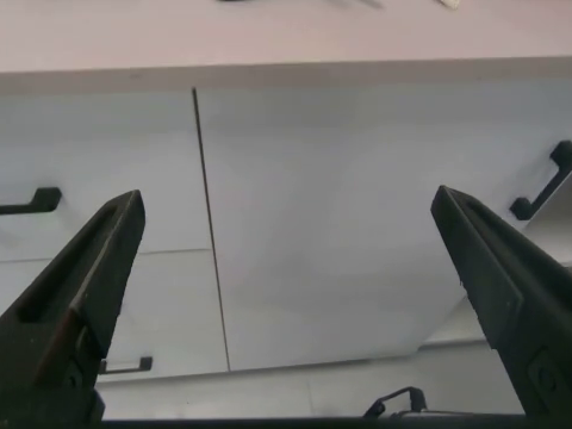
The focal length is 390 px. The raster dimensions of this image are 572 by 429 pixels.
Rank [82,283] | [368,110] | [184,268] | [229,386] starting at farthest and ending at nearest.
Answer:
[229,386], [184,268], [368,110], [82,283]

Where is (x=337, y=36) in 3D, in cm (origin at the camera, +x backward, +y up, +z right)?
(-29.2, 13.1, 3.8)

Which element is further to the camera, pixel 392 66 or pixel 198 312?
pixel 198 312

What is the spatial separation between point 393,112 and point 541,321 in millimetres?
279

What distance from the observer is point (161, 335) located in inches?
24.43

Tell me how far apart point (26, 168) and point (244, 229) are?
21.7 centimetres

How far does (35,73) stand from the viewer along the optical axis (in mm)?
251

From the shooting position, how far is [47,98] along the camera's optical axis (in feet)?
0.906

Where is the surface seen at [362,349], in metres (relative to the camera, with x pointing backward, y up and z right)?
(-0.803, -0.277, 0.156)

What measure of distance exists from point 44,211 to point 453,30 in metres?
0.380

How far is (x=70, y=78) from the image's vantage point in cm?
25.7

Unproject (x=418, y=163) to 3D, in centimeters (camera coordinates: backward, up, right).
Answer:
(-39.2, 4.9, 13.0)

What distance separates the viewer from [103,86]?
267mm

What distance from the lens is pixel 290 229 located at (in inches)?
17.55

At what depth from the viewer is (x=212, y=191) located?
1.239 ft

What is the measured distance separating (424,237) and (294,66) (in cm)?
31.3

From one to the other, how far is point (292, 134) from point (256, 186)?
70 mm

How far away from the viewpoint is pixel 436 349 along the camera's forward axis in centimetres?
97.2

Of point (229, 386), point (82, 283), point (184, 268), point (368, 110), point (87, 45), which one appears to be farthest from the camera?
point (229, 386)

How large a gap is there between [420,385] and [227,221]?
735 mm

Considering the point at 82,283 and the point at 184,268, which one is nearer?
the point at 82,283

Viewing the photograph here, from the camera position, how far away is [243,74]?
273 mm

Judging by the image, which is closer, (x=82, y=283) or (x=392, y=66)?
(x=82, y=283)
